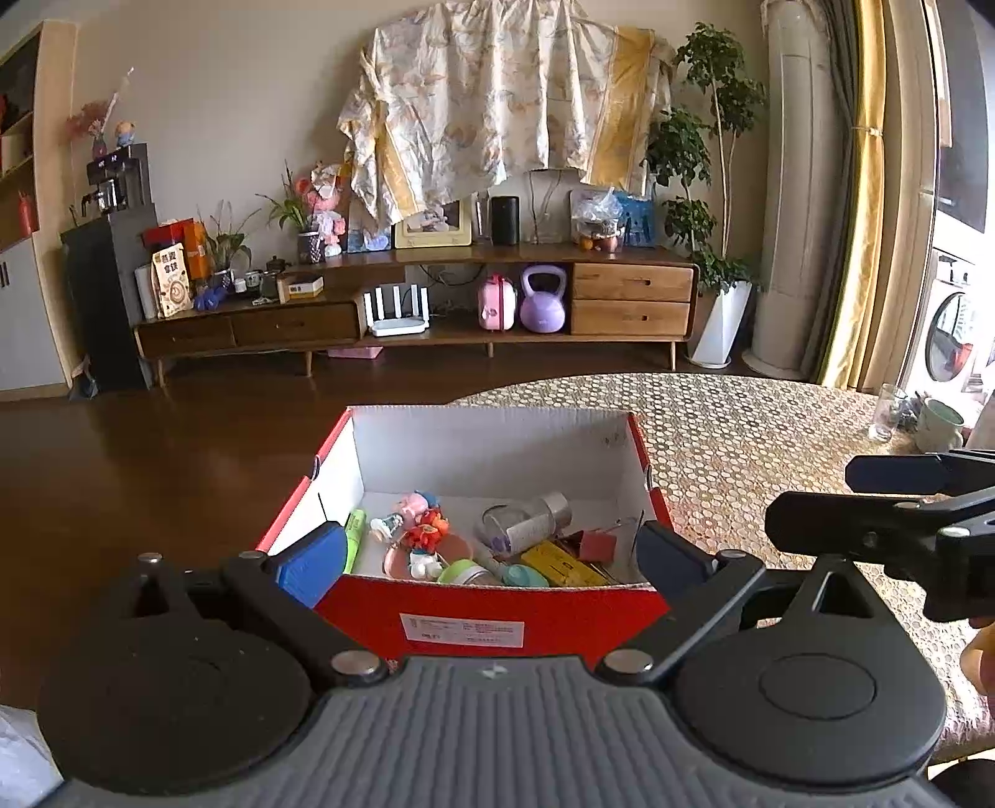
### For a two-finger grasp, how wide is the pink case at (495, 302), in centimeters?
15

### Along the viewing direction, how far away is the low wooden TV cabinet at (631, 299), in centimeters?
174

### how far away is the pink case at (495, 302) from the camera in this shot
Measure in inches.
69

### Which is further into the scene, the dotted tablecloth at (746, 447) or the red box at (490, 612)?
dotted tablecloth

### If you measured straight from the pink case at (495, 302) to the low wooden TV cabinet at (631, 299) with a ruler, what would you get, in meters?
0.53

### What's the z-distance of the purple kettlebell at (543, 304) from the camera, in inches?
69

